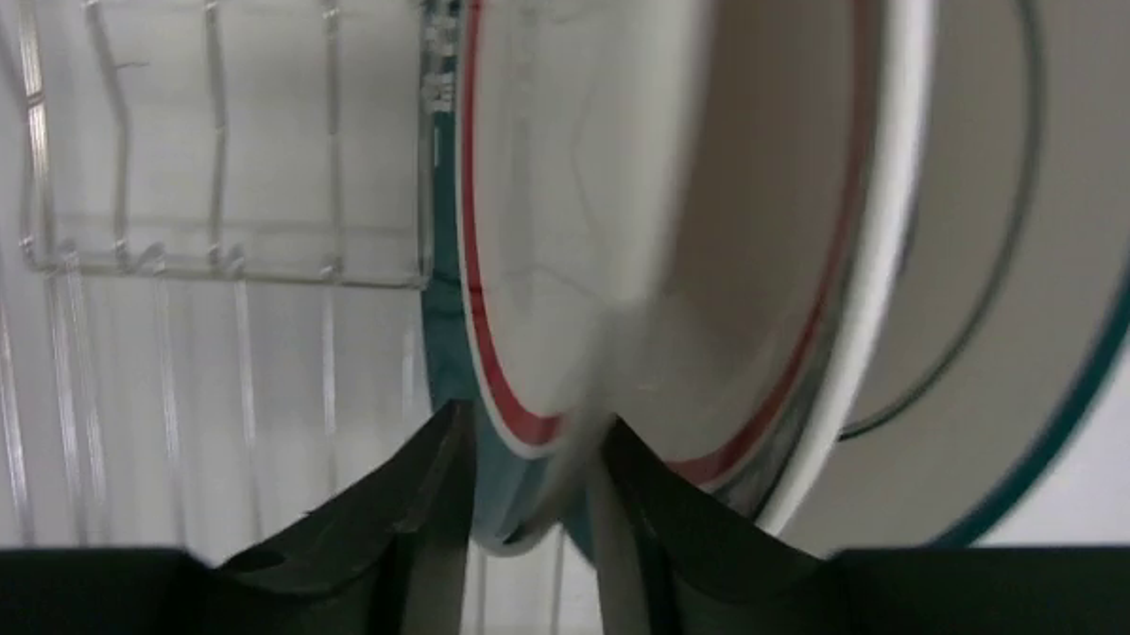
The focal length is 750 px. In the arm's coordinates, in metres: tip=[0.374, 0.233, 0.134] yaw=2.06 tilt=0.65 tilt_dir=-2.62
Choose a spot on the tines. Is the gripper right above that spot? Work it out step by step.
Tines: pixel (214, 118)
Going straight down, the gripper lands at: (537, 292)
Error right in the image ≈ -0.120 m
Error up in the image ≈ 0.067 m
Image right, in the arm's axes = (cos(yaw), sin(yaw)) = (cos(2.06), sin(2.06)) = (-0.470, 0.883)
Image up, in the arm's axes = (-sin(yaw), cos(yaw)) = (-0.883, -0.470)
Move = error right · image right + error up · image up = -0.120 · (-0.470, 0.883) + 0.067 · (-0.883, -0.470) = (-0.003, -0.137) m
Goal = tip + move = (0.374, 0.233) + (-0.003, -0.137) = (0.371, 0.096) m
Distance to move = √((-0.003)² + (-0.137)²) = 0.137 m
Lined up (within 0.02 m)? 0.137 ≥ 0.02, so no
